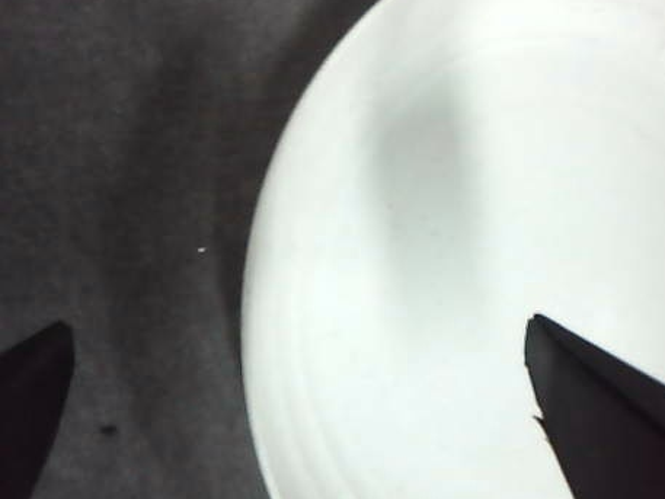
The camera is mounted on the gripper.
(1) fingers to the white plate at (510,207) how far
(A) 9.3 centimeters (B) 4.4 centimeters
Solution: A
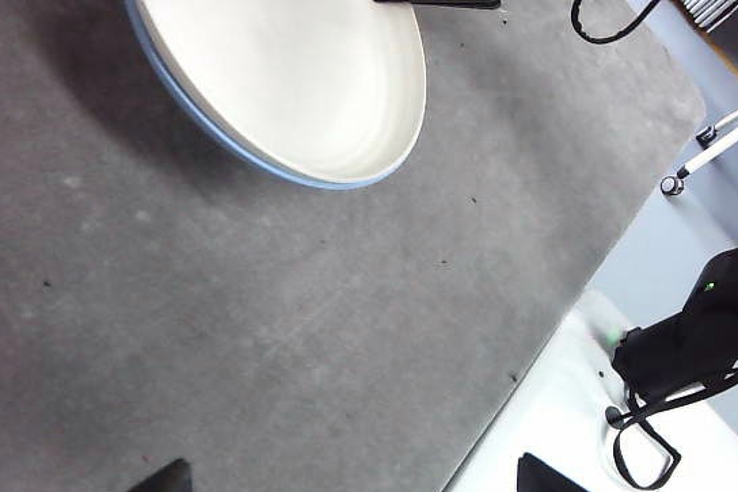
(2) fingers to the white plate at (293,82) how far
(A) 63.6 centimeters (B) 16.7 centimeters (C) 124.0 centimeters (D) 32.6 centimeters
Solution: D
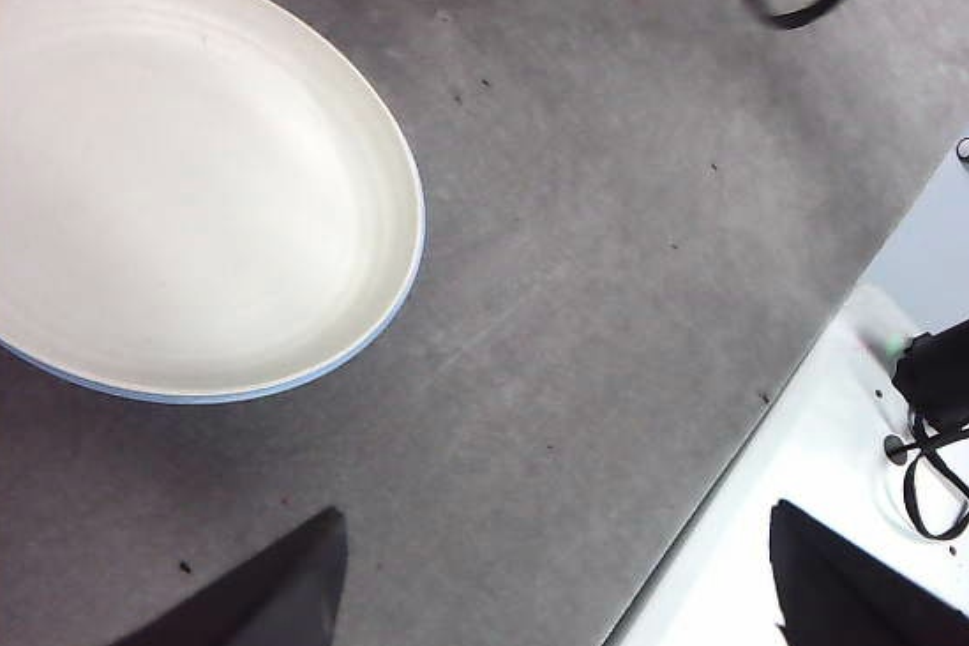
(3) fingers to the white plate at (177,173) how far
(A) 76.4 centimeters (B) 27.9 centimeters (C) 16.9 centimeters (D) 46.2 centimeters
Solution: B
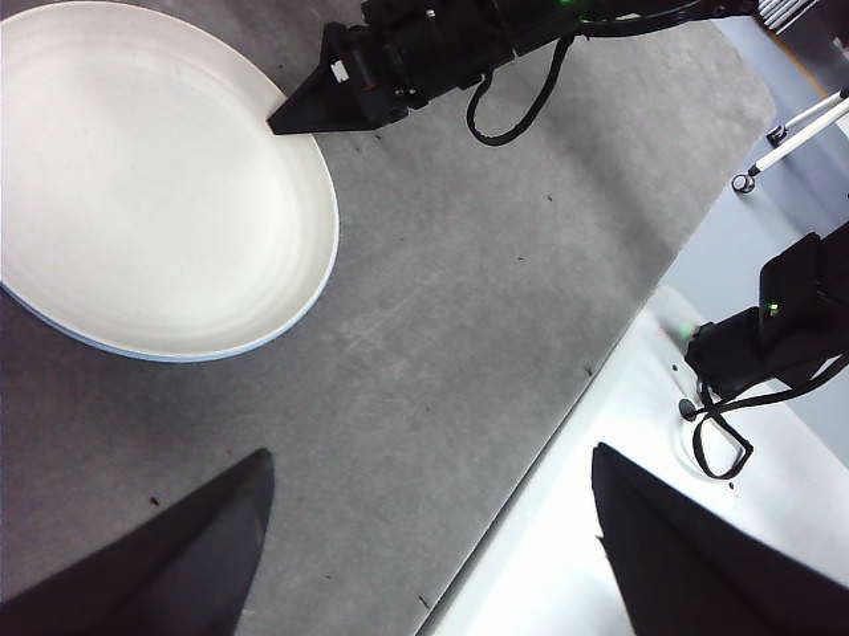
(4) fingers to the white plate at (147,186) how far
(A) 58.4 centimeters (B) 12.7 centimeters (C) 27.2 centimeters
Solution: C
